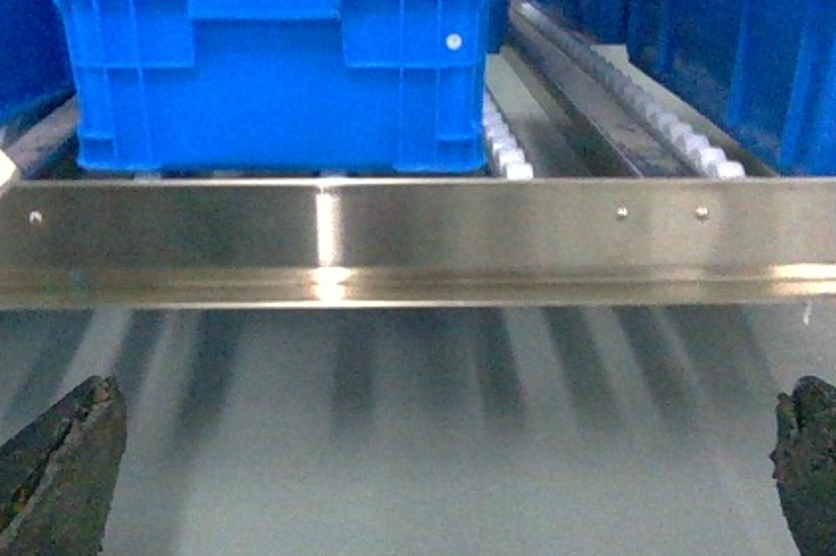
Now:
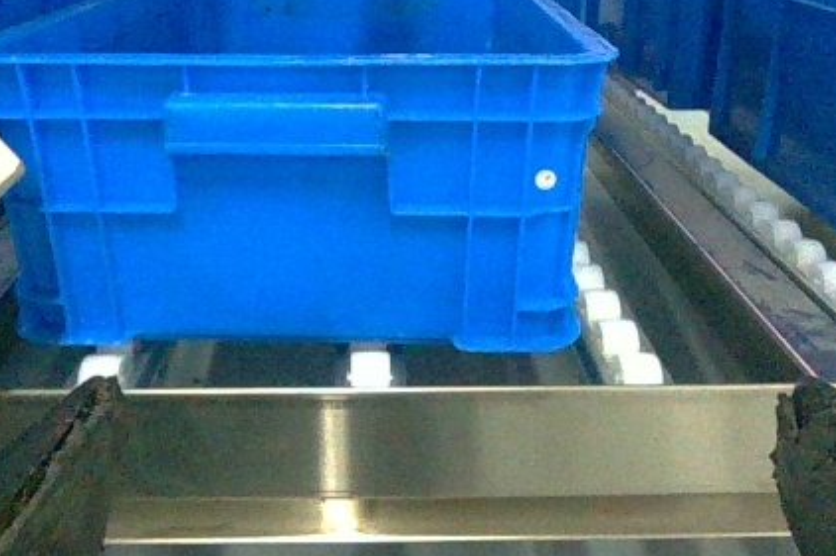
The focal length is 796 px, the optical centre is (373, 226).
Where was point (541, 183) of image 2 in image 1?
[450, 44]
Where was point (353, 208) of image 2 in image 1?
[319, 63]
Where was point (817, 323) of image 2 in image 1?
[654, 152]
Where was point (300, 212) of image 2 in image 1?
[282, 66]
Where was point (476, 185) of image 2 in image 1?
[405, 45]
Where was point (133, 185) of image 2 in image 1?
[165, 47]
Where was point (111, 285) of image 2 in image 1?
[148, 124]
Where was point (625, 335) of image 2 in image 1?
[522, 169]
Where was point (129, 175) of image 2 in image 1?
[162, 39]
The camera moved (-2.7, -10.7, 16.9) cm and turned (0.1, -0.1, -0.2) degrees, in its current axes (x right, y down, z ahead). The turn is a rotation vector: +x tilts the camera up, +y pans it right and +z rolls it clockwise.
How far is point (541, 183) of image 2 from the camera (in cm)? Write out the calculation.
In image 1: (450, 44)
Lens distortion: small
Corrected for the turn = (450, 44) rotated by (-0.1, 0.1, 0.2) degrees = (452, 46)
Disparity in y = 46 − 183 = -137 px
Pixels from centre = 46 − 226 = -180 px
Depth = (focal length × move down − pixels from centre × move ahead) ÷ disparity = (796 × (-10.7) − (-180) × 16.9) ÷ (-137) = (-8517.2 − (-3042)) ÷ (-137) = -5475.2 ÷ (-137) = 40.0 cm
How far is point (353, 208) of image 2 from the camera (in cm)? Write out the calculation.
In image 1: (319, 63)
Lens distortion: small
Corrected for the turn = (319, 63) rotated by (-0.1, 0.1, 0.2) degrees = (321, 64)
Disparity in y = 64 − 208 = -144 px
Pixels from centre = 64 − 226 = -162 px
Depth = (focal length × move down − pixels from centre × move ahead) ÷ disparity = (796 × (-10.7) − (-162) × 16.9) ÷ (-144) = (-8517.2 − (-2737.8)) ÷ (-144) = -5779.4 ÷ (-144) = 40.1 cm
